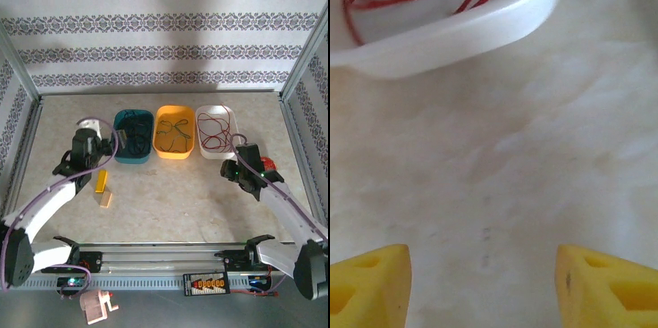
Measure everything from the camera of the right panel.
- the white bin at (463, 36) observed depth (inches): 7
